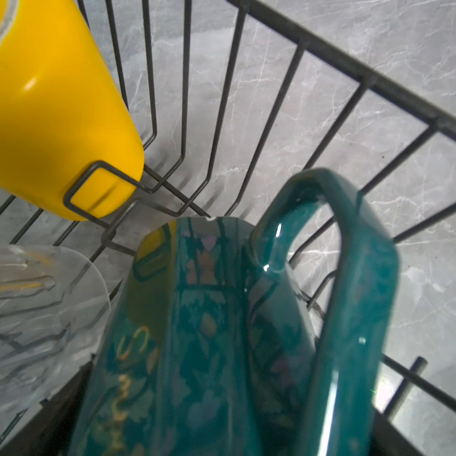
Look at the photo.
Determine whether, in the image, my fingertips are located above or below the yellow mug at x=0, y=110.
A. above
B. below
B

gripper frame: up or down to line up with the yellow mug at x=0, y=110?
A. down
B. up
B

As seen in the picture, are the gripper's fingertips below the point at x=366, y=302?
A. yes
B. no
A

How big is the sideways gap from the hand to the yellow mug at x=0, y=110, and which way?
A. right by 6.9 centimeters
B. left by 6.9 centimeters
B

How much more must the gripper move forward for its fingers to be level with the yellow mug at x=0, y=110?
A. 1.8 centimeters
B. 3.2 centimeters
B

